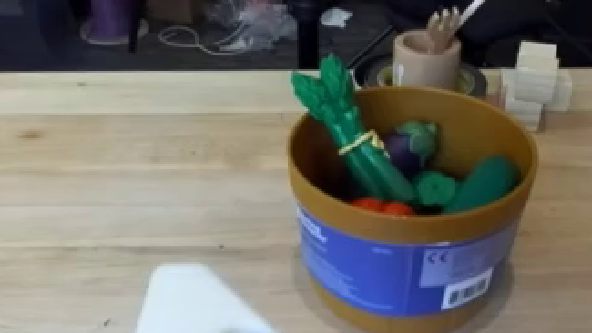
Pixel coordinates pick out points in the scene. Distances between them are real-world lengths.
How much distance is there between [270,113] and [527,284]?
28.7 cm

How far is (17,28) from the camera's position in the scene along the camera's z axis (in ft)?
4.76

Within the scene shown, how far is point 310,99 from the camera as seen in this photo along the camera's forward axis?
39.1 cm

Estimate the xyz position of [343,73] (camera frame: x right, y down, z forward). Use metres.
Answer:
(0.028, -0.054, 0.387)

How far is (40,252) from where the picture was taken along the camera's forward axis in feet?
1.50

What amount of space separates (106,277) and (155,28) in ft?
9.65

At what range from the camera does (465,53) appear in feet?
6.33

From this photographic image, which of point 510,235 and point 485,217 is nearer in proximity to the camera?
point 485,217

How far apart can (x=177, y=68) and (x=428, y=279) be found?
2631mm

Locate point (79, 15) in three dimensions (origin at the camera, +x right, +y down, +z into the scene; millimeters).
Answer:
(-990, -694, 3113)

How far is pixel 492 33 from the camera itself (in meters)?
1.87

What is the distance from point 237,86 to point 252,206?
0.649 ft

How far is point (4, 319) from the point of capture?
0.41 m

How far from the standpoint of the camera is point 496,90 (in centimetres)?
62.6

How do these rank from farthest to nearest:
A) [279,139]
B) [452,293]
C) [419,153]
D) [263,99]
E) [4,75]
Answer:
1. [4,75]
2. [263,99]
3. [279,139]
4. [419,153]
5. [452,293]

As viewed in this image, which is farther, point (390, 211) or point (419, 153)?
point (419, 153)

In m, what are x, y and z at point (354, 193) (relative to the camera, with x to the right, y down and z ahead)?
(0.036, 0.017, 0.410)

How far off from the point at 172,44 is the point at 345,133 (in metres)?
2.81

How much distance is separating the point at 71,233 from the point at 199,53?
2.58m

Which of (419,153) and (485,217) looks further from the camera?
(419,153)

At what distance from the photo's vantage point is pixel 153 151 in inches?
21.90

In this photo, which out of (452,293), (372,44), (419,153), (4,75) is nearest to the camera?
(452,293)

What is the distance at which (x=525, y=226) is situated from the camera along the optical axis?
17.98 inches
